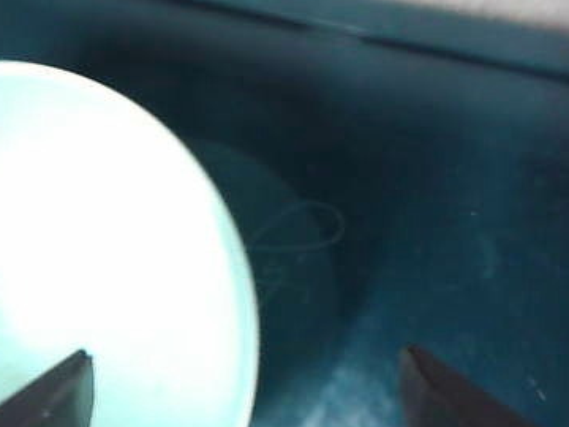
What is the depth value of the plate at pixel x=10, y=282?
Approx. 0.198 m
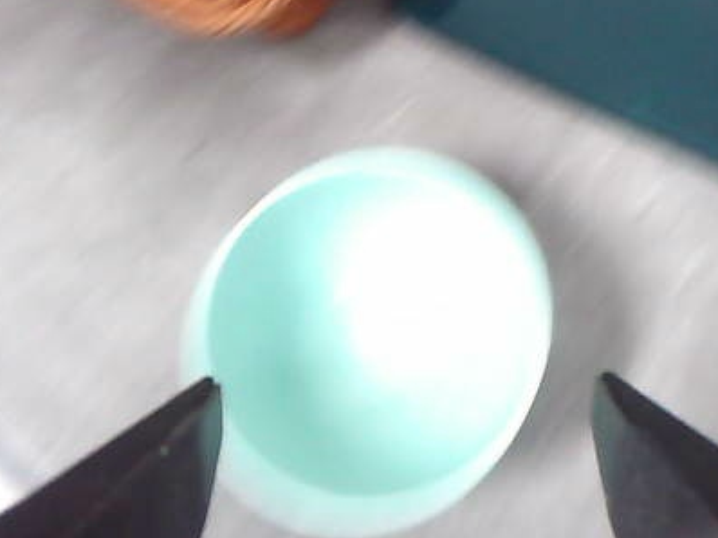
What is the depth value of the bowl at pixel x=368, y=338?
Approx. 0.321 m
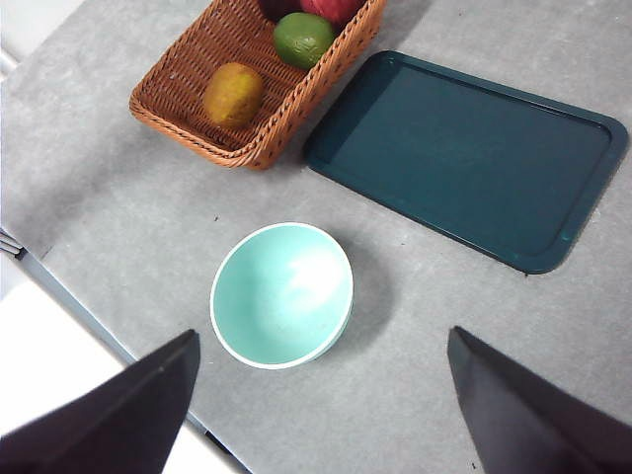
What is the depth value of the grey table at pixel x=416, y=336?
Approx. 0.364 m
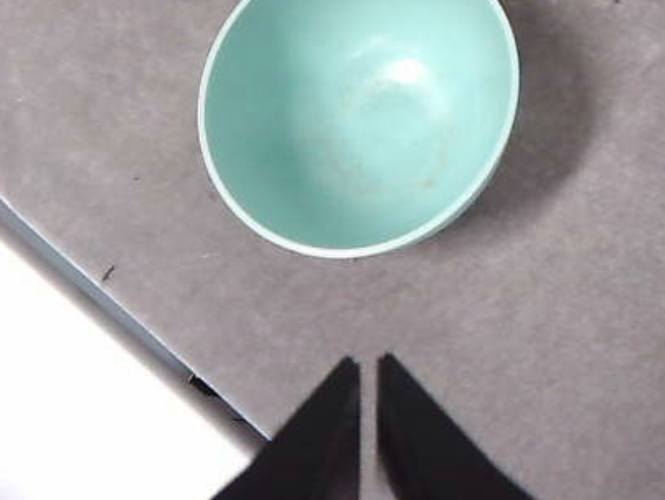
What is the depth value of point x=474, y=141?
Approx. 0.285 m
